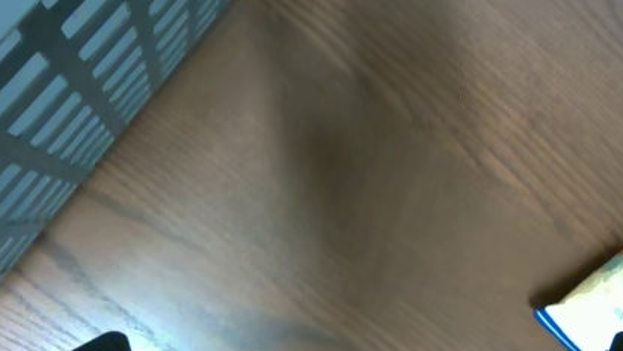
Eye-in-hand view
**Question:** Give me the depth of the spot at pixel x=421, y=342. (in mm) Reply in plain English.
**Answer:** The distance from the camera to the spot at pixel x=421, y=342 is 385 millimeters.

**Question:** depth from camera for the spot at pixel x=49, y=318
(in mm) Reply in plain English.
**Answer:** The spot at pixel x=49, y=318 appears at a camera distance of 349 millimeters.

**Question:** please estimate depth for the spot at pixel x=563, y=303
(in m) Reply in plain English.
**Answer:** The range from the camera to the spot at pixel x=563, y=303 is 0.38 meters.

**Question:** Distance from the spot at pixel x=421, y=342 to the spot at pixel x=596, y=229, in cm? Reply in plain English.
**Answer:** Taking depth into account, the spot at pixel x=596, y=229 and the spot at pixel x=421, y=342 are 20 centimeters apart.

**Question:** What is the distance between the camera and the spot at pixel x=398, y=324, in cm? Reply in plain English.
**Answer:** The distance between the lens and the spot at pixel x=398, y=324 is 38 centimeters.

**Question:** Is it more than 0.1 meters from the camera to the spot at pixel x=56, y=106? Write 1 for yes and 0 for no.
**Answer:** 1

